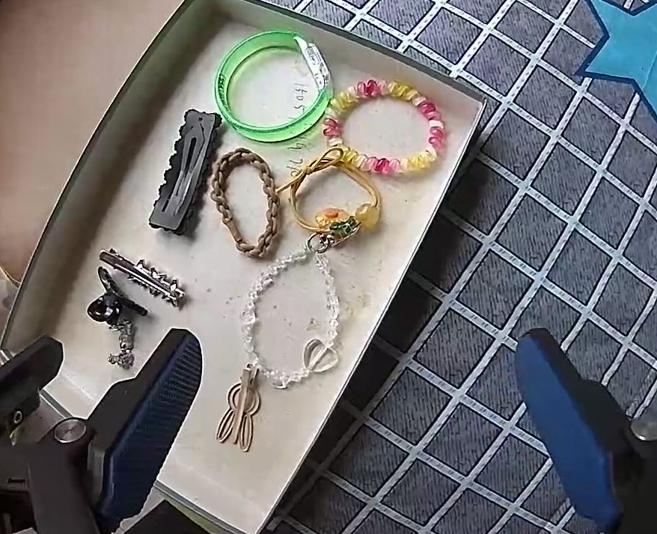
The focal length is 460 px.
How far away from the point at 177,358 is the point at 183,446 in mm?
196

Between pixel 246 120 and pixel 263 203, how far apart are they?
57mm

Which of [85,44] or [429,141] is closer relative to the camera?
[429,141]

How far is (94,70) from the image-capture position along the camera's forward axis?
0.438 meters

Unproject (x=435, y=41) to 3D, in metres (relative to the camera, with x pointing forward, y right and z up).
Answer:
(0.278, 0.071, 0.151)

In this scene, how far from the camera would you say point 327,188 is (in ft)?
0.895

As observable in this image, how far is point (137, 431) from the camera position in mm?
85

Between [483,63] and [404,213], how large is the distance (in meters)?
0.119

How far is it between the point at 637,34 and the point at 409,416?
32.8 cm

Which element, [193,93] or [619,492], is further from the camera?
[193,93]

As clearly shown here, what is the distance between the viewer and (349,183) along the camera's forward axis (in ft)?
0.892

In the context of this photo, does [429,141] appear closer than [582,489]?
No

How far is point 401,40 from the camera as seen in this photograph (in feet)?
0.920

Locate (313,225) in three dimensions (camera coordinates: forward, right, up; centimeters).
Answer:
(26.6, -0.9, 2.4)

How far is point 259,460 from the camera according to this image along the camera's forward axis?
266mm

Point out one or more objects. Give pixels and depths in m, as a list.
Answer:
- counter [631,228]: 0.255 m
- flat gold hair pin [241,414]: 0.266 m

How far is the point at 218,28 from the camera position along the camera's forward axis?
29.2 centimetres

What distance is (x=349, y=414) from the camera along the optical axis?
0.265 meters
